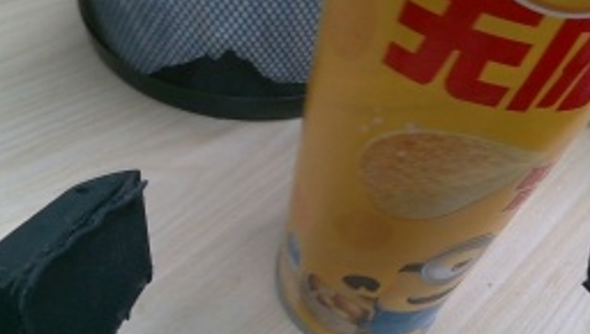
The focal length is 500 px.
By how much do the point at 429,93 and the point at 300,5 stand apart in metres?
0.131

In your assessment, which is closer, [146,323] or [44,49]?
[146,323]

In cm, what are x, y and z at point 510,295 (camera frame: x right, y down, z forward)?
(9.2, 5.5, 20.7)

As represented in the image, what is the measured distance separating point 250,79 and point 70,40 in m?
0.114

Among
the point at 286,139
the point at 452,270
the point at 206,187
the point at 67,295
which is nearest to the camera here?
the point at 67,295

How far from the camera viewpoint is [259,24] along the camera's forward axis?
218 millimetres

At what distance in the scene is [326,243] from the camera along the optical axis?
14.8cm

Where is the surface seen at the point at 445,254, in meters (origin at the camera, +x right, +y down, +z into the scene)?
(0.042, 0.024, 0.135)

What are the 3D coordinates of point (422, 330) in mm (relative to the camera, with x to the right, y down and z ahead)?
(47, 60, 181)

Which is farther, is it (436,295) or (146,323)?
(146,323)

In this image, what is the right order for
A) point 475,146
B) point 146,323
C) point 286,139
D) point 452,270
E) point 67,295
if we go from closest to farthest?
1. point 67,295
2. point 475,146
3. point 452,270
4. point 146,323
5. point 286,139

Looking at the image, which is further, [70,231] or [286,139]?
[286,139]

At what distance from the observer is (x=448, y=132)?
0.103m

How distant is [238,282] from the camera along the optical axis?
0.663ft

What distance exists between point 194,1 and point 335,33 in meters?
0.119

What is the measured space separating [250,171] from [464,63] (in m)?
0.156

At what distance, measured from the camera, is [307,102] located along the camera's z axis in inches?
5.33

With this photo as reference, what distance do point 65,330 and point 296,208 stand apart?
0.093m

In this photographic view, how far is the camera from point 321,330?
0.179 m

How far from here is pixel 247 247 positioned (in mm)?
212

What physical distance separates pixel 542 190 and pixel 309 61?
13.4 centimetres

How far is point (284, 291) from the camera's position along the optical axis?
0.624 feet

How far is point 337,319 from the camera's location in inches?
6.64
